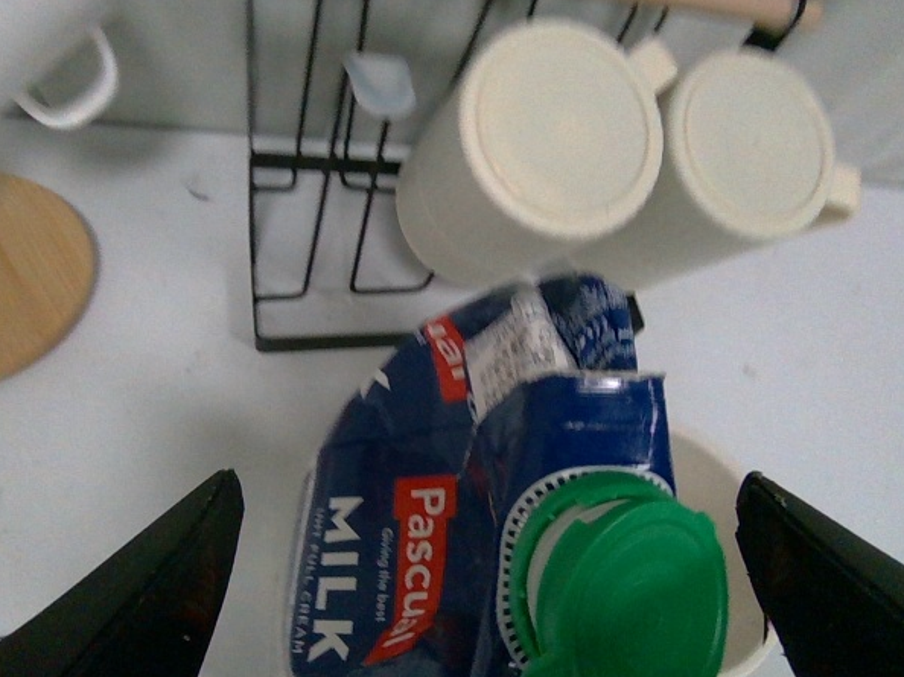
- If the milk @ (394,569) tows the white mug @ (12,43) behind it, which way is the pair heading in the image, right or left?
- Right
- Which way should a wrist camera swing, left or right, to re-center its view from the milk @ (394,569) to the white mug @ (12,43)?
- Left
